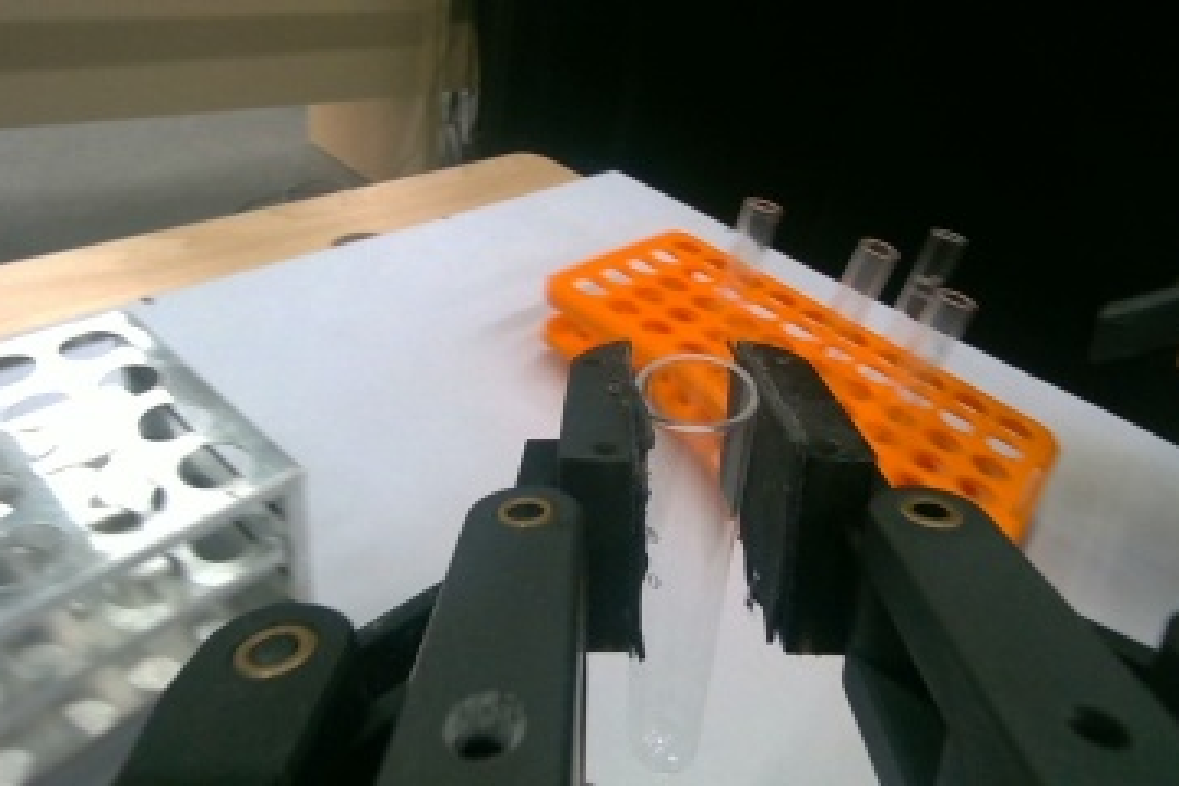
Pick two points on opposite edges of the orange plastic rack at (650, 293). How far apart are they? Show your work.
Actual span: about 25.2 cm
Edges: (563, 268), (1048, 467)
Span in pixels = sqrt((1048 - 563)^2 + (467 - 268)^2) = 524 px
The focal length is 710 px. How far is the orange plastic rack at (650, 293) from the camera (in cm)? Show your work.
Depth = focal length * actual span / span in pixels = 710 * 25.2 / 524 = 34.1 cm
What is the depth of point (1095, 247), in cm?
88.1
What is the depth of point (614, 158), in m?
1.427
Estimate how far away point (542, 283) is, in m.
0.455
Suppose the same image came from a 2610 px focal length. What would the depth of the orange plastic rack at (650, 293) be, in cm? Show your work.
Depth = focal length * actual span / span in pixels = 2610 * 25.2 / 524 = 125.5 cm
